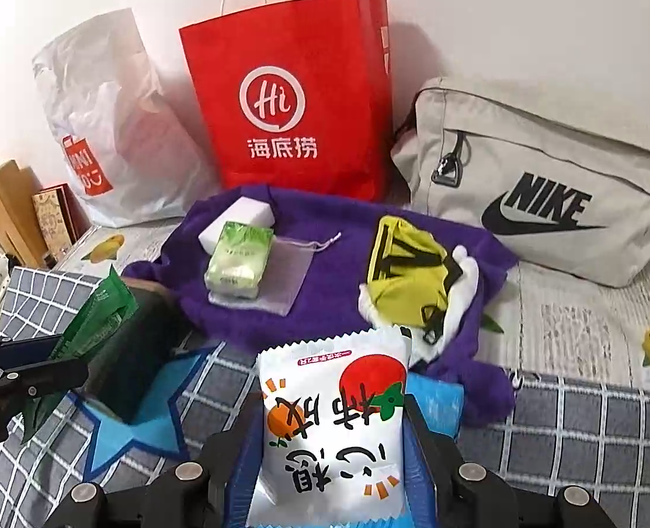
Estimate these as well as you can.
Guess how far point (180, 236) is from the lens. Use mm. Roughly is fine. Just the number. 403
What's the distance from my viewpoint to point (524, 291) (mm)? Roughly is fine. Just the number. 330
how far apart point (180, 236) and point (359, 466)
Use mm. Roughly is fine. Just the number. 372
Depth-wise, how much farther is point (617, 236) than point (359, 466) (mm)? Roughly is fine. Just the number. 203
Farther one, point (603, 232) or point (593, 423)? point (603, 232)
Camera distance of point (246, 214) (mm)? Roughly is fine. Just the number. 414
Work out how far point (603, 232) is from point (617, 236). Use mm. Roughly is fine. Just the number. 19
